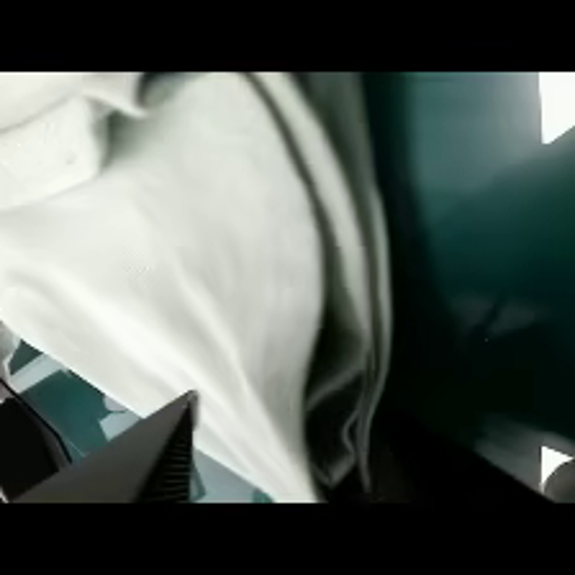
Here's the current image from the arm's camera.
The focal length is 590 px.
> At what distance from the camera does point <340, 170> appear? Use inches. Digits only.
5
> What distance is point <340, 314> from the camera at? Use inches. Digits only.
6
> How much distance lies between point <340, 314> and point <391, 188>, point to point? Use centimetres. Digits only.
3
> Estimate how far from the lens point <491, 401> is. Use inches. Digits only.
6
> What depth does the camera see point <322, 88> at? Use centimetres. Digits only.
13
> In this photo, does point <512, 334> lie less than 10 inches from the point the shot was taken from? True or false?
True
